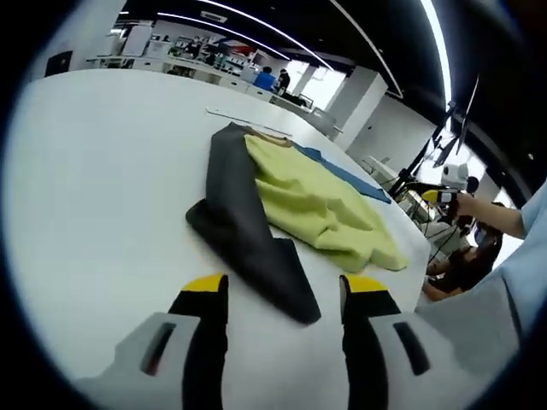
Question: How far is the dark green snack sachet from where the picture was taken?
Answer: I can't spot any dark green snack sachet.

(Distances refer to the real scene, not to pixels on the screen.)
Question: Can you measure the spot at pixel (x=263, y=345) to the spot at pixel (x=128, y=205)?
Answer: Roughly 159 millimeters.

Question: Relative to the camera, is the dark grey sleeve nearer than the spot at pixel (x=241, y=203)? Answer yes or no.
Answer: Yes.

